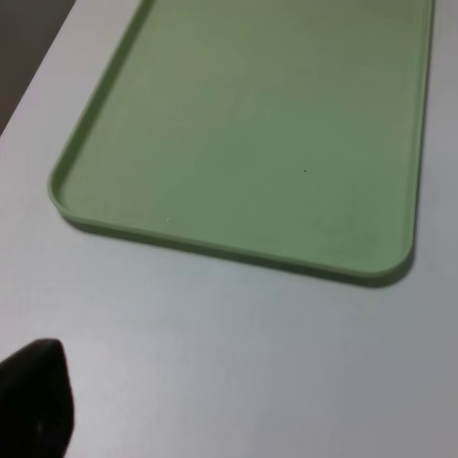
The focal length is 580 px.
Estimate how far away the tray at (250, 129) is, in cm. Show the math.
Real size ~ 25.8 cm
Edge pixels: (84, 112), (421, 141)
Size in pixels = sqrt((421 - 84)**2 + (141 - 112)**2) = 338 px
Depth = focal length * real size / size in pixels = 580 * 25.8 / 338 = 44.3 cm
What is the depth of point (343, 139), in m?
0.448
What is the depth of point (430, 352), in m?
0.358
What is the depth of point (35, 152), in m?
0.426
